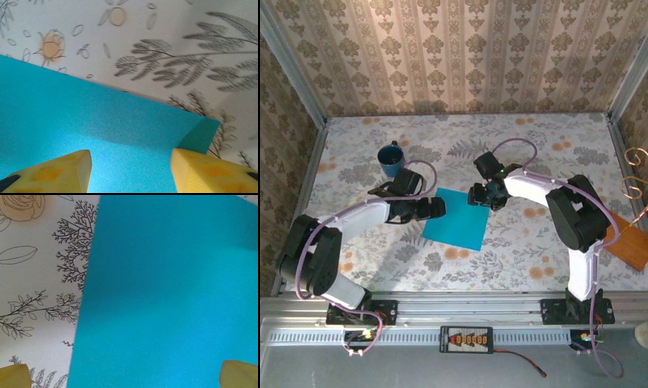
Q1. Could you work out how far sideways the hand needs to shift to line up with the sheet at 178,307? In meters, please. Just the number. Positive means left.
A1. -0.040

Q2. Would moving the gripper 0.027 metres in its pointing direction leave it still before the sheet at 178,307? Write 1 for yes and 0 for no.
A2. 1

